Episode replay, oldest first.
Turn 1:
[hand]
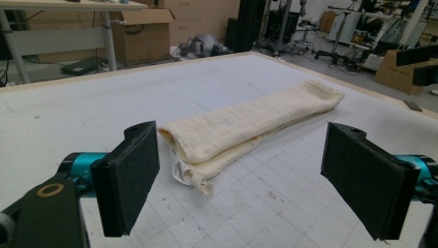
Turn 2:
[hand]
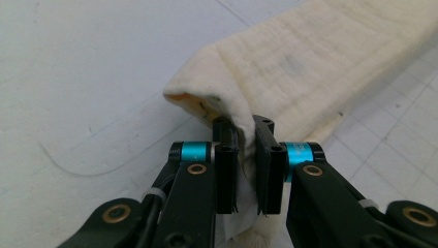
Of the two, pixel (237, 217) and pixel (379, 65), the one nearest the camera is pixel (237, 217).
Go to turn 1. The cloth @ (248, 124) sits 0.3 meters from the camera.
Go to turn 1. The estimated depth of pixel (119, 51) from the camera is 2.2 meters.
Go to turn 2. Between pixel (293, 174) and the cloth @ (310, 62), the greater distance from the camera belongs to the cloth @ (310, 62).
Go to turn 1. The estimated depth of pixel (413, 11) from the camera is 2.9 meters.
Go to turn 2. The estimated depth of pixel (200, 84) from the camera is 0.1 meters.
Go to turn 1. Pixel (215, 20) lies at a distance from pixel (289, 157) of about 3.2 meters.
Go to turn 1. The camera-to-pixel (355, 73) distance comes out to 2.9 meters.
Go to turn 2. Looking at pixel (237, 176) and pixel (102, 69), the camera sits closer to pixel (237, 176).
